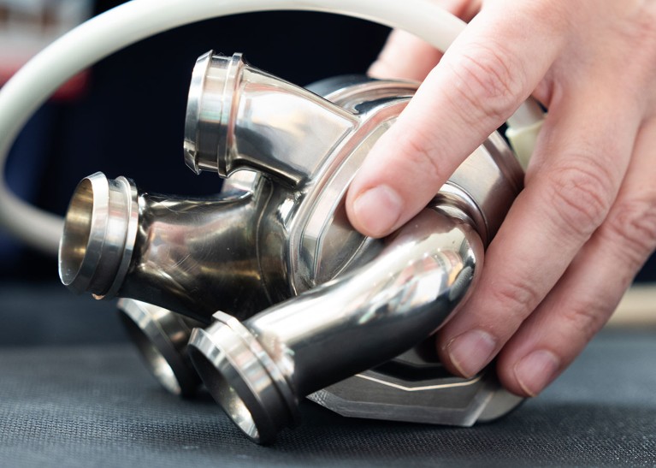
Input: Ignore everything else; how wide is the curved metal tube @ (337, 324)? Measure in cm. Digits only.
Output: 2.3
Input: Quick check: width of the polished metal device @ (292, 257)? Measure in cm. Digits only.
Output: 9.7
